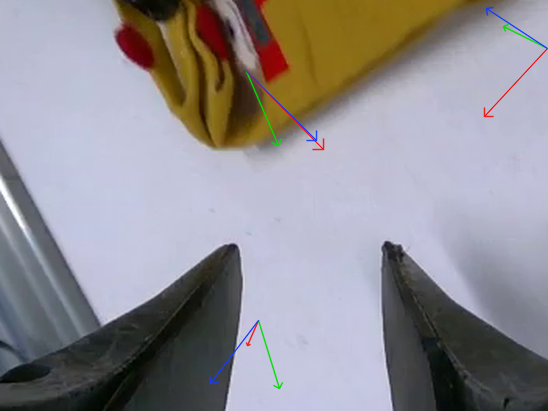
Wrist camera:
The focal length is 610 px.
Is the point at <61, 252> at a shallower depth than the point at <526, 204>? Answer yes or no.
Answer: no
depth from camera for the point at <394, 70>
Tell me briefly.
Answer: Close to 182 mm.
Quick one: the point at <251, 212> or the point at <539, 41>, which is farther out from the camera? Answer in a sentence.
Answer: The point at <251, 212> lies farther out.
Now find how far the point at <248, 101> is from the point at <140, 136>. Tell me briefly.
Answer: About 71 mm apart.
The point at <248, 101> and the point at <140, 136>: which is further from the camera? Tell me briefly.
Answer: the point at <140, 136>
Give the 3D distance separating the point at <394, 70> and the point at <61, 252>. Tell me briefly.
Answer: ~211 mm
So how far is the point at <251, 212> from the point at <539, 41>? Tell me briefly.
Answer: Around 121 mm.
